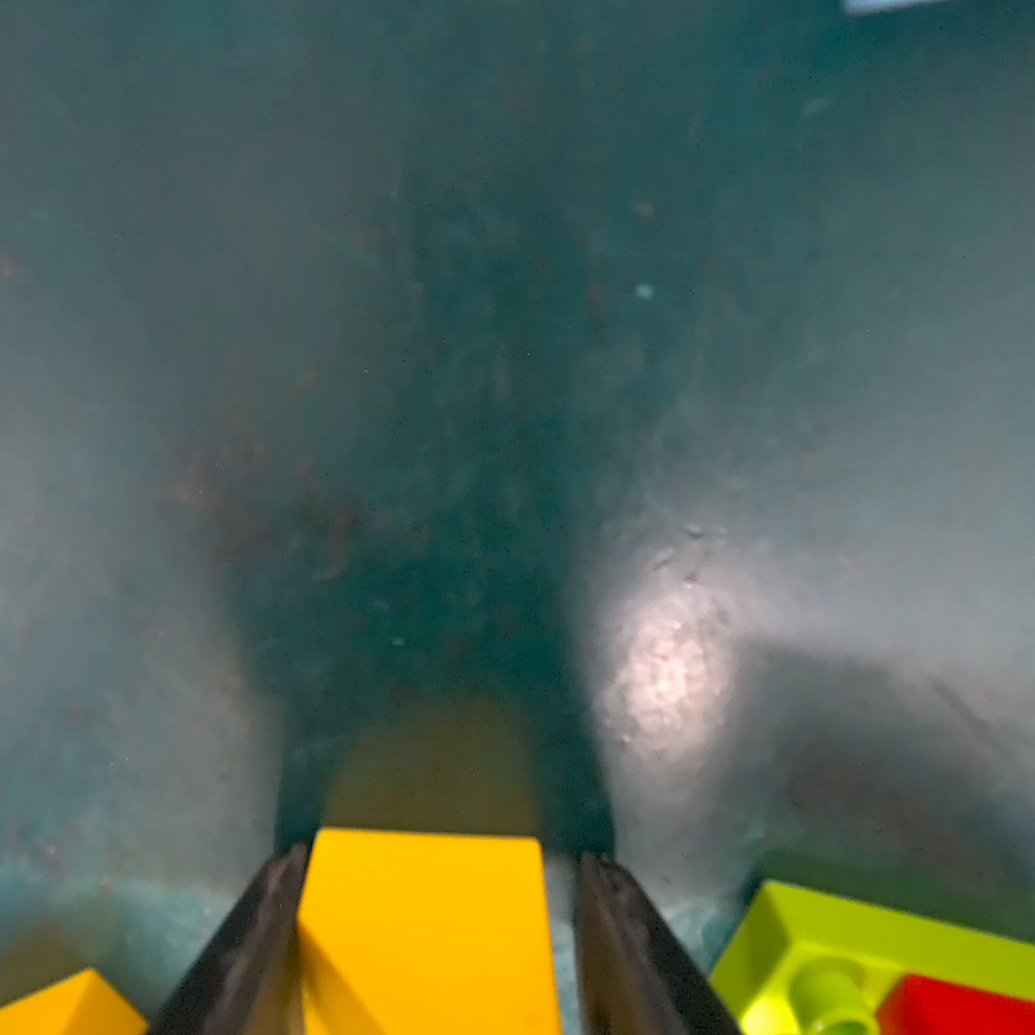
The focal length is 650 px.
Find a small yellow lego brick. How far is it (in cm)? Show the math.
Location: (422, 915)
Edges: (303, 978), (554, 978)
Apparent span = 554 − 303 = 251 px
True span ≈ 3.1 cm
Depth = focal length × true span ÷ apparent span = 650 × 3.1 ÷ 251 = 8.0 cm
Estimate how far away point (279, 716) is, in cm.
8.4
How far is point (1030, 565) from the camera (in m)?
0.073
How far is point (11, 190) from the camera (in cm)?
6.3
